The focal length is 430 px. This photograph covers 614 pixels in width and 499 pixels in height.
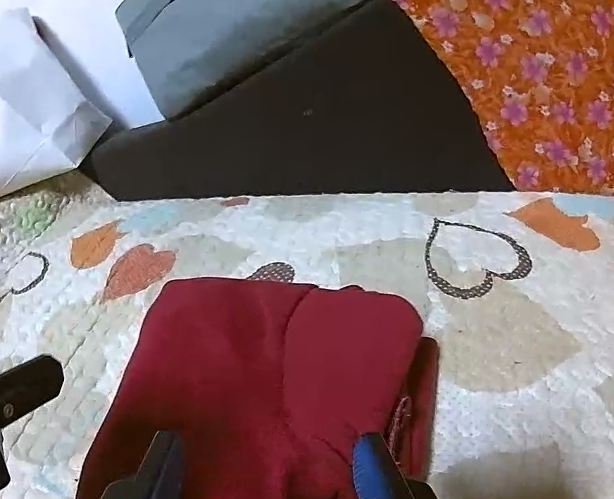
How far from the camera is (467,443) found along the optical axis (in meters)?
0.232

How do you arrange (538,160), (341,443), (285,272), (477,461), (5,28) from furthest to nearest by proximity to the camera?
(5,28) > (538,160) > (285,272) > (477,461) > (341,443)

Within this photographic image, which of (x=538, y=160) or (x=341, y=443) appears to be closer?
(x=341, y=443)

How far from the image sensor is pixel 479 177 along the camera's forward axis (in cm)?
51.4

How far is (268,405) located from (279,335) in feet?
0.179

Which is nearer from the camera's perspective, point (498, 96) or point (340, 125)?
point (498, 96)

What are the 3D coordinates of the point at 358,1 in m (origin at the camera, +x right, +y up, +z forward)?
(0.068, 0.299, 0.459)

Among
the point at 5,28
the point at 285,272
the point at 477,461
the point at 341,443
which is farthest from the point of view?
the point at 5,28

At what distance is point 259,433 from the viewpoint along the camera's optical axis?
195 millimetres

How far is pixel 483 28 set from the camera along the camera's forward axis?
1.370 ft

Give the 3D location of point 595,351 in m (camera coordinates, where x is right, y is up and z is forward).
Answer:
(0.221, -0.064, 0.272)

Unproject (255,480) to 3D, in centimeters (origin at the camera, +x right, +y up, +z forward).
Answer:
(-2.1, -10.0, 16.9)

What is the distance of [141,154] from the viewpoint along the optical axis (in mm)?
640

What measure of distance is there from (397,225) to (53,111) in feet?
1.858

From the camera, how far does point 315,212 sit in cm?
50.3

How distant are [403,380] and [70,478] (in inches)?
9.35

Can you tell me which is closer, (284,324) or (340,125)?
(284,324)

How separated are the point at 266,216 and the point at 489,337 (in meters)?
0.296

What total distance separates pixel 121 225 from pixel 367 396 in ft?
1.539

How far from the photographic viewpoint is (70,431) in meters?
0.281

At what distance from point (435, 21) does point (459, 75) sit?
68 mm

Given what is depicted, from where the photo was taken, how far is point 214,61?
21.45 inches

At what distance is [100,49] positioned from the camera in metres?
0.684
